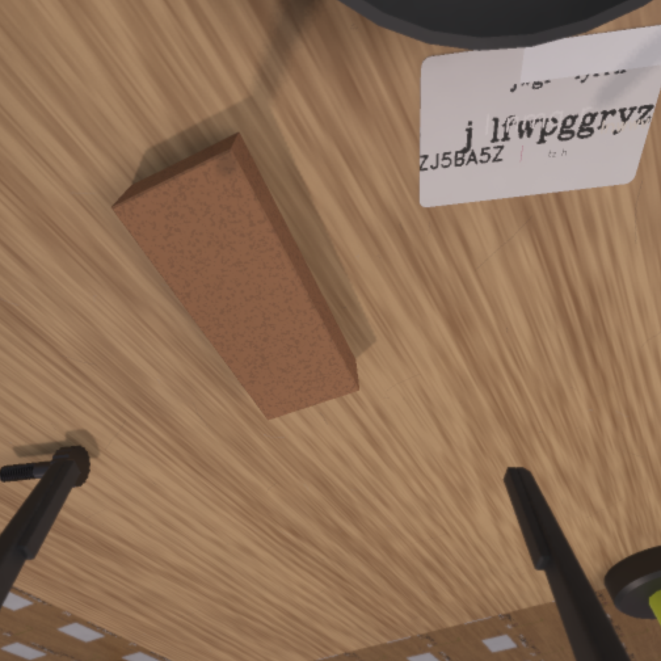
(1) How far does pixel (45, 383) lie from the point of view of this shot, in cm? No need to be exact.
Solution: ~25 cm
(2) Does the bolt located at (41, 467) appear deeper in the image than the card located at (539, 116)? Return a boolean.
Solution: true
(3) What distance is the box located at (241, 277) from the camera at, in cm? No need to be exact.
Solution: ~19 cm
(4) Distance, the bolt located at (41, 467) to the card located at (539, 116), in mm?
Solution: ~306 mm
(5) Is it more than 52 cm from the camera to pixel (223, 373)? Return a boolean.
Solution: false
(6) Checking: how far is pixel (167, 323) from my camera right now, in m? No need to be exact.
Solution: ~0.23 m
